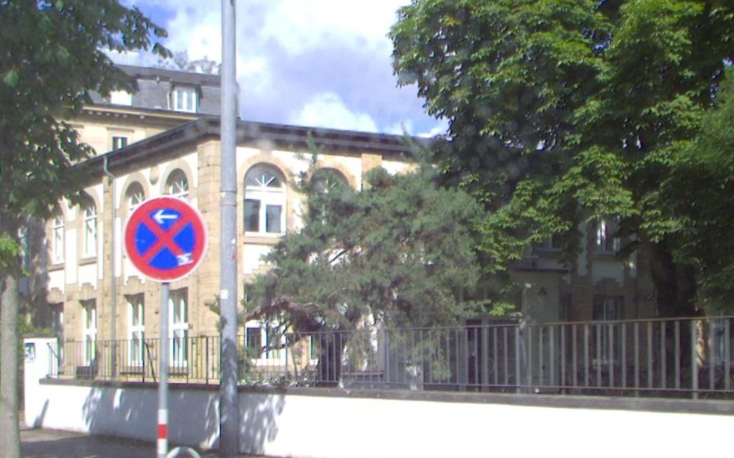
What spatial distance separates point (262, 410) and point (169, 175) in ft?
48.6

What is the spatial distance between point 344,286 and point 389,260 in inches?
72.7

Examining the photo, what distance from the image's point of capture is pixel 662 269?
18.7 metres

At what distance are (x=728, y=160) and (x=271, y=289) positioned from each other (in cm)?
842

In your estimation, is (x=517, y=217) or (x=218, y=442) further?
(x=517, y=217)

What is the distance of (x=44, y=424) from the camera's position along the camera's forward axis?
15.8m

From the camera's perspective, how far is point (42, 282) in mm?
29948

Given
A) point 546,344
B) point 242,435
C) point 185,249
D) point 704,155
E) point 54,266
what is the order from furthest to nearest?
1. point 54,266
2. point 546,344
3. point 704,155
4. point 242,435
5. point 185,249

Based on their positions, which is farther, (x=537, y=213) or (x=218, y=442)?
(x=537, y=213)

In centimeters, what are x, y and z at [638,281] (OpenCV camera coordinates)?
(927, 176, 2722)

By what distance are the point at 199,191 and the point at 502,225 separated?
972 cm

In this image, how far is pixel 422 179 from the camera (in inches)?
695

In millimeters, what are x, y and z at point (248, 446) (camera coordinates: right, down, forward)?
(-1762, 3071, 11322)

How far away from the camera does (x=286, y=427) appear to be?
35.4ft

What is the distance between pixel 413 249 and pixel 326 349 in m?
3.06

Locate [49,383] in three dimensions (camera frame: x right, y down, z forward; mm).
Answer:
(-6517, 3030, 15805)

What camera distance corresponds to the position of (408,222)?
56.1ft

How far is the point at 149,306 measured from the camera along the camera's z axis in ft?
81.0

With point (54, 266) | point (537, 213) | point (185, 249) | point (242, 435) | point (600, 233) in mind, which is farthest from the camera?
point (54, 266)

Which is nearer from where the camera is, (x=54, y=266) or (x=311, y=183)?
(x=311, y=183)

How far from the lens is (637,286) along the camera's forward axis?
27.2 meters

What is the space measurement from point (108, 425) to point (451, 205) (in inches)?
316

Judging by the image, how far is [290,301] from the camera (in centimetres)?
1473
